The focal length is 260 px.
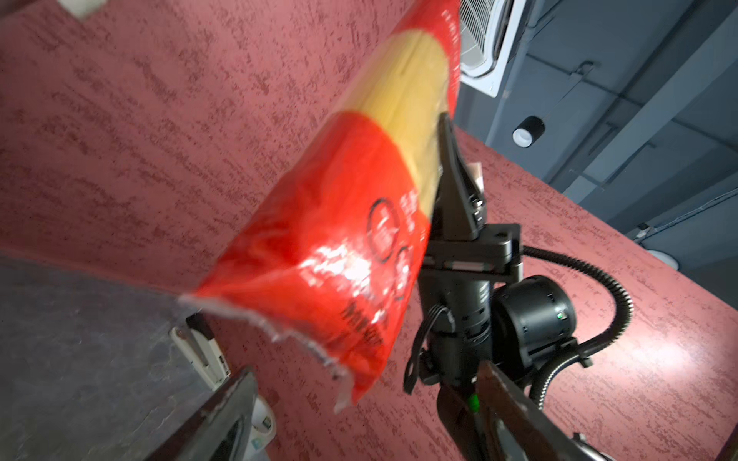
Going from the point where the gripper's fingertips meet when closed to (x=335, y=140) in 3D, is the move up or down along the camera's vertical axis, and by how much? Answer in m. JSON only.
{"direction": "up", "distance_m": 0.078}

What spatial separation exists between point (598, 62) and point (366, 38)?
249.7 cm

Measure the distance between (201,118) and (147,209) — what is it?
0.201 meters

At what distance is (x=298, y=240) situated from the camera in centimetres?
6.4

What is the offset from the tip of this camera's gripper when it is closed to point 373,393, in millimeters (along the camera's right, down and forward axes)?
(18, 310, 514)

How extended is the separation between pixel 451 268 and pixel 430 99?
101mm

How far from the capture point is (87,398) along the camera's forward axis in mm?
338

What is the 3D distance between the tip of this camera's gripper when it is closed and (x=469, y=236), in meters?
0.108

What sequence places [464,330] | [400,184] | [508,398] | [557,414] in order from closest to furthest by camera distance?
[508,398], [400,184], [464,330], [557,414]

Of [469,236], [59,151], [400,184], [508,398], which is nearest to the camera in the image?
[508,398]

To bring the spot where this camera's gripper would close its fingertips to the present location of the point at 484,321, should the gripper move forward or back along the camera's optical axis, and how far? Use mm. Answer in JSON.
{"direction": "forward", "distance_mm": 108}

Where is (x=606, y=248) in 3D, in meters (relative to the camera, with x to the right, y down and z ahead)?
(0.606, 0.047, 0.652)

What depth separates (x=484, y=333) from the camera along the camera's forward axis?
20.5 centimetres

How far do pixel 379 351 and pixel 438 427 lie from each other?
616 mm

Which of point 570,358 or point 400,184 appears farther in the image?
point 570,358

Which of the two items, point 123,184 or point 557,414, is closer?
point 123,184

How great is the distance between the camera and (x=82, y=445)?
30.2 cm

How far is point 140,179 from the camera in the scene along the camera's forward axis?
0.460m

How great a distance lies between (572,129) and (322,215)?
330.5 centimetres

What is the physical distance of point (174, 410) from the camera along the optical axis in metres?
0.431

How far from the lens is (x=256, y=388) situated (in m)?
0.098

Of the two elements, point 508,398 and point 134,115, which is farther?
point 134,115

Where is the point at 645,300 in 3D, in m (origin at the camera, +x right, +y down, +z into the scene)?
(0.647, 0.155, 0.599)

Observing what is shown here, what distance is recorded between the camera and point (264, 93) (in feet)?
1.687

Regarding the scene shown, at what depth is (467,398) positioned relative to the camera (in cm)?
21.1

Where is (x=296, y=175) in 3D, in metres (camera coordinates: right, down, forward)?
(-0.021, -0.015, 0.077)

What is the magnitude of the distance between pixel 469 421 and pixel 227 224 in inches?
25.63
